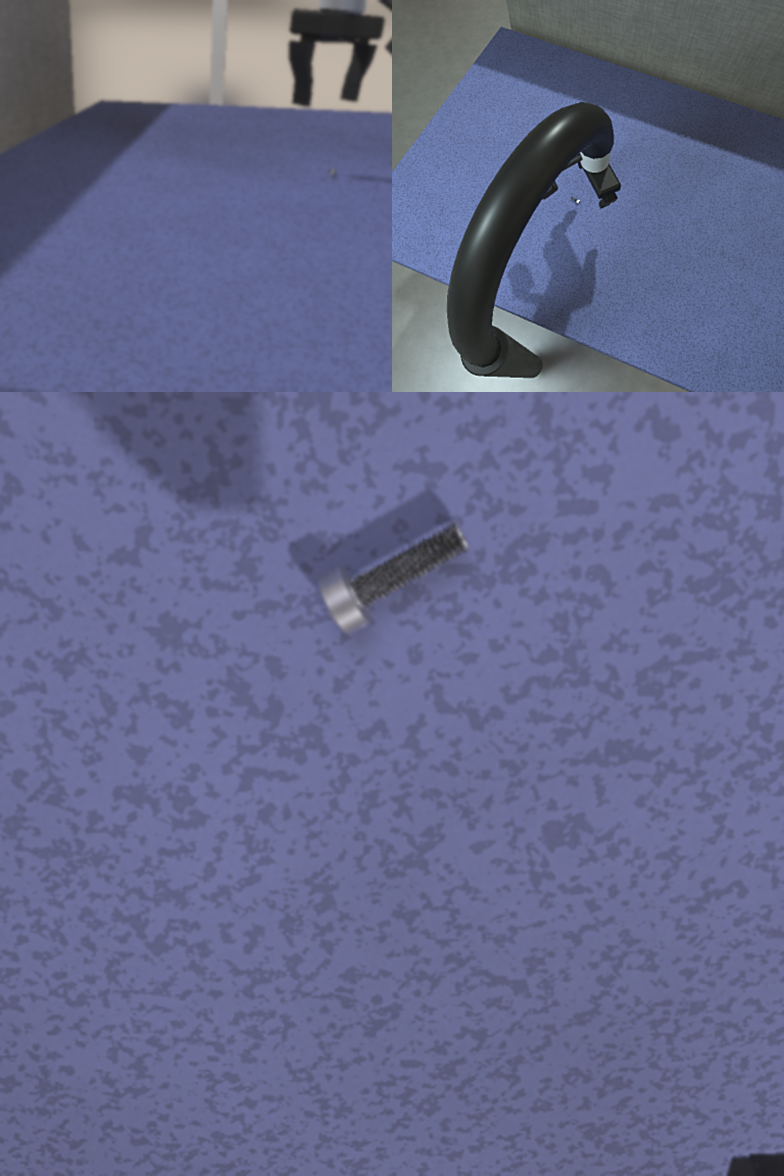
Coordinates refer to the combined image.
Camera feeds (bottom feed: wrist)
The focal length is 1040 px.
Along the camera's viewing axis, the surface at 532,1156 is 249 millimeters out.
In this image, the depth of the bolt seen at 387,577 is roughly 149 millimeters.
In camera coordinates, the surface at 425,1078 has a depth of 229 millimeters.
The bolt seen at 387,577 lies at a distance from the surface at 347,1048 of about 112 millimeters.
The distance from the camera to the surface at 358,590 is 151 millimeters.
